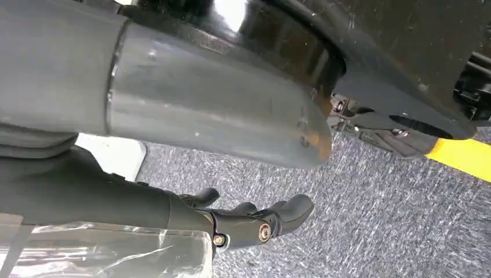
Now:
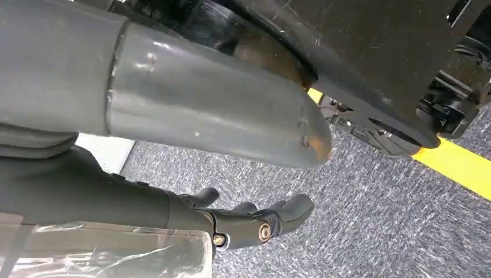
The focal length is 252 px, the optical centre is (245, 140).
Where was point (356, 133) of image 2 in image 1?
[365, 138]
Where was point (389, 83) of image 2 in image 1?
[425, 67]
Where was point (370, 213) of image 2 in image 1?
[391, 220]
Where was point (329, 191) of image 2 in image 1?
[345, 201]
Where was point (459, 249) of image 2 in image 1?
out of view
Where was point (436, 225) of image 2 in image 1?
[465, 226]
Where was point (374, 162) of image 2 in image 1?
[388, 166]
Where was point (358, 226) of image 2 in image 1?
[380, 235]
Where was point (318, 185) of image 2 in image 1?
[332, 196]
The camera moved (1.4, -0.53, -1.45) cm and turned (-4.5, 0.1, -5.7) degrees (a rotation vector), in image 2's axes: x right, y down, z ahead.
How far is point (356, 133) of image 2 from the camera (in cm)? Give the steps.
In image 1: (365, 138)
Lens distortion: small
Corrected for the turn = (365, 138) rotated by (4.5, -0.1, 5.7) degrees = (365, 130)
Disparity in x = 365 - 356 = 9 px, too small to triangulate
Depth ≈ 57.7 cm
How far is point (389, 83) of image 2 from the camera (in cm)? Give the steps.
In image 1: (425, 67)
Lens distortion: small
Corrected for the turn = (425, 67) rotated by (4.5, -0.1, 5.7) degrees = (436, 64)
Disparity in x = 436 - 389 = 47 px
Pixels from centre = 436 - 245 = 191 px
Depth = (focal length × move right - pixels from centre × move ahead) / disparity = (252 × 1.4 - 191 × (-1.45)) / 47 = (352.8 - (-276.95)) / 47 = 629.75 / 47 = 13.4 cm
